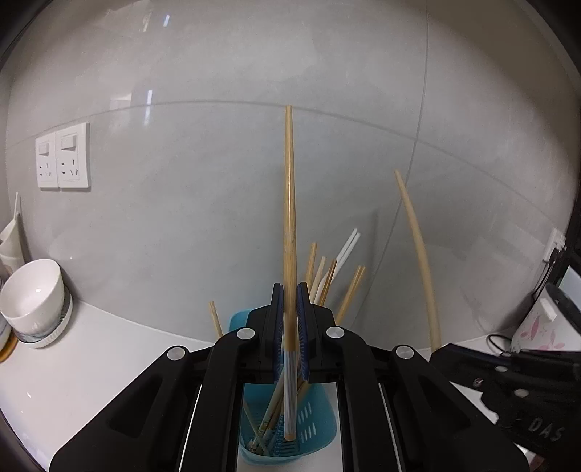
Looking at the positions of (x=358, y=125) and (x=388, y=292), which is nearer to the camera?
(x=358, y=125)

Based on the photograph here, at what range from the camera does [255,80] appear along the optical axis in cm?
16.1

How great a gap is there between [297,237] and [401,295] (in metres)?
0.170

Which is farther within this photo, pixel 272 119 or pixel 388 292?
pixel 388 292

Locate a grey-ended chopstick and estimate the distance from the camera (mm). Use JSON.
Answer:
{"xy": [289, 217], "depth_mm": 134}

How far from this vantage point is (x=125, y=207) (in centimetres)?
21.0

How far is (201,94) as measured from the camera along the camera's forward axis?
16.4 centimetres

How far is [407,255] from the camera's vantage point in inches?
9.53

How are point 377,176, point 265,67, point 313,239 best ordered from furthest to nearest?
1. point 313,239
2. point 377,176
3. point 265,67

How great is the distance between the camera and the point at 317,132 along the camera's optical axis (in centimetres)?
18.4

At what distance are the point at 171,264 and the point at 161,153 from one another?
0.133m

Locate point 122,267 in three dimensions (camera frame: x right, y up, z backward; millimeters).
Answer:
(-232, -39, -248)

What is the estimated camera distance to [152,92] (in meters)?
0.156

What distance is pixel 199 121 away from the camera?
176 mm

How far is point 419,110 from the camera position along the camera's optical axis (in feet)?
0.551

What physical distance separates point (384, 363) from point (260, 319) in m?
0.054

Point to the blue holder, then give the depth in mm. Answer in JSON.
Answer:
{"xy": [312, 418], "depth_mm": 158}

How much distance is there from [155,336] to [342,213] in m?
0.337

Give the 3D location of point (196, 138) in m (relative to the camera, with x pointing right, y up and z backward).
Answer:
(-0.086, 0.097, -0.183)
